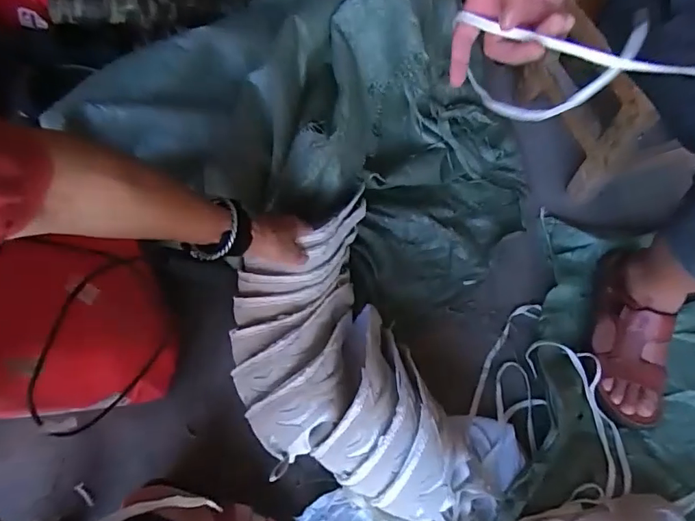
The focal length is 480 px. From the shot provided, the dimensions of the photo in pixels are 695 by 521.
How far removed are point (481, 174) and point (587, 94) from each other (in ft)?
1.43

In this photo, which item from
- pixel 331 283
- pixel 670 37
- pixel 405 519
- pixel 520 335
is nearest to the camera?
pixel 670 37

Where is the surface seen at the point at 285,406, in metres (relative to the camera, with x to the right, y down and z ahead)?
(-0.072, 0.172, 0.581)

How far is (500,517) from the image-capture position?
0.61m

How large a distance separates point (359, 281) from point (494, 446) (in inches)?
12.69

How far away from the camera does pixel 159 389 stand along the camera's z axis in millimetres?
727

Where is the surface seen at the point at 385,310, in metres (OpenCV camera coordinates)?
(0.064, 0.081, 0.789)

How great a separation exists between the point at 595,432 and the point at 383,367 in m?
0.33

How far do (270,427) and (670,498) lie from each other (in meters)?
0.54

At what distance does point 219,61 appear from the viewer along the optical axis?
0.84 metres

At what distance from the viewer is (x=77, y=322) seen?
0.58m

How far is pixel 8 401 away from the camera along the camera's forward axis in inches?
21.63

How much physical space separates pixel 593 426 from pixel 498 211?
0.39m

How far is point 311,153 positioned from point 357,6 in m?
0.30

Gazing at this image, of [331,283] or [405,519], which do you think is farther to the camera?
[331,283]

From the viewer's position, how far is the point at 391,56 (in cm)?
83.9

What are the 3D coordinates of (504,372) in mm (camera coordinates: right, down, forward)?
(246, 174, 737)

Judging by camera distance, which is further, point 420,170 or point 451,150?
point 451,150

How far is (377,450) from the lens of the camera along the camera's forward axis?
22.25 inches

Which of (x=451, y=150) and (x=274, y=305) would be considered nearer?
(x=274, y=305)

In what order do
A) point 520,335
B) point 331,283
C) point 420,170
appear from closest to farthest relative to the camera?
point 331,283 → point 520,335 → point 420,170

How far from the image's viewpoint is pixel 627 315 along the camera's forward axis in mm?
686

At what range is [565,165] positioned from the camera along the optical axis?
90.1cm
